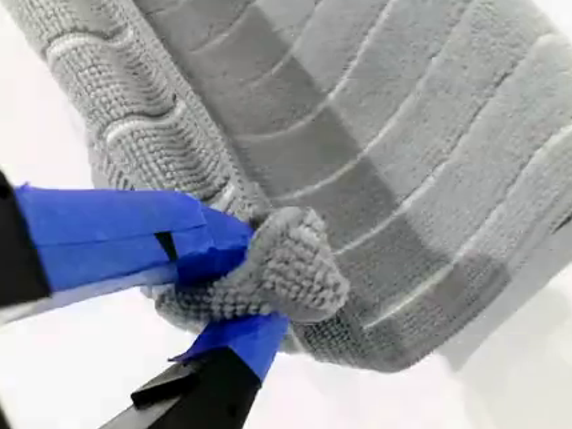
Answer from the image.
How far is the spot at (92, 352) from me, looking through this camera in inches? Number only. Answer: 13.8
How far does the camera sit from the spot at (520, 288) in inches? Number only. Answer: 7.6
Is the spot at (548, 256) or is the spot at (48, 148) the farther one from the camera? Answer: spot at (48, 148)
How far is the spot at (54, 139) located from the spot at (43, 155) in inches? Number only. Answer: 0.6
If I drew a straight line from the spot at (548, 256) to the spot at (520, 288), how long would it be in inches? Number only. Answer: 0.6
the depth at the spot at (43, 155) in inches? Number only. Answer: 14.2
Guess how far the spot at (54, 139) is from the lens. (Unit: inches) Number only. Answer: 13.9
